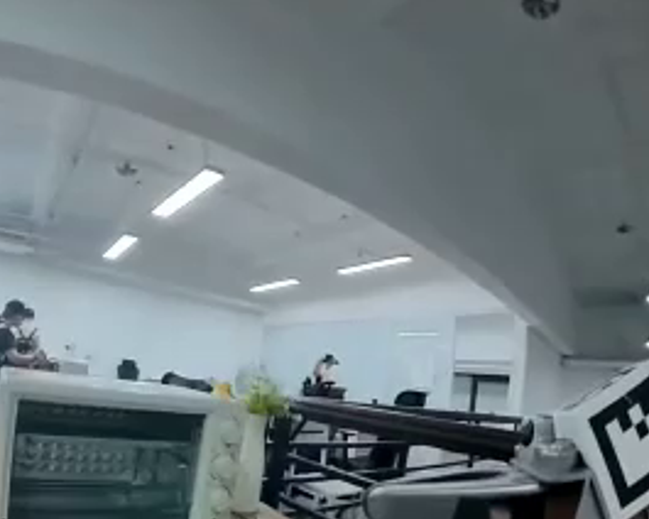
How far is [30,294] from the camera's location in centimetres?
397.9

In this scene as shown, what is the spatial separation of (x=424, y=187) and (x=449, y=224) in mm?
399

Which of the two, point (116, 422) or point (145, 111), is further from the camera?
point (145, 111)

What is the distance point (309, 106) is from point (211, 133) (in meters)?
0.55

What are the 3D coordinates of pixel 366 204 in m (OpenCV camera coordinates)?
(0.260, -0.340, 2.517)

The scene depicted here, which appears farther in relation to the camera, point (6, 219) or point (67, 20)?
point (6, 219)

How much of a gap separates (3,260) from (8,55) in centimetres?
438.5

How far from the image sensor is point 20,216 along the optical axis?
13.809ft

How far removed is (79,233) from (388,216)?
14.310 ft

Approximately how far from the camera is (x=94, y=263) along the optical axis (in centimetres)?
470.3

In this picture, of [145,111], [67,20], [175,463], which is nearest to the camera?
[175,463]

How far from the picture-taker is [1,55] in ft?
3.29

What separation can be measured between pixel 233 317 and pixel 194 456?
5.51 m

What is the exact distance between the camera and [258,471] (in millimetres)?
770

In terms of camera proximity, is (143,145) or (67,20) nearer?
(67,20)

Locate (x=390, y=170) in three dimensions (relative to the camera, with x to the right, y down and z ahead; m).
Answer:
(0.407, -0.536, 2.462)

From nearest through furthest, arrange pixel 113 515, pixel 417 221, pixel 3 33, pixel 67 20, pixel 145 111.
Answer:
pixel 113 515, pixel 3 33, pixel 67 20, pixel 145 111, pixel 417 221

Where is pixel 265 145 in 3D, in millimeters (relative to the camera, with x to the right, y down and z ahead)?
(-260, -563, 1881)

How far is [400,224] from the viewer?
9.132 feet

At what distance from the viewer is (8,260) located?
391.7 centimetres

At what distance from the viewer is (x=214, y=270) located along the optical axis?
5.89 m

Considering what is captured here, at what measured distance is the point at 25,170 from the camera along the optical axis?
12.246 feet

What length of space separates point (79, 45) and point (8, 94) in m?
2.46
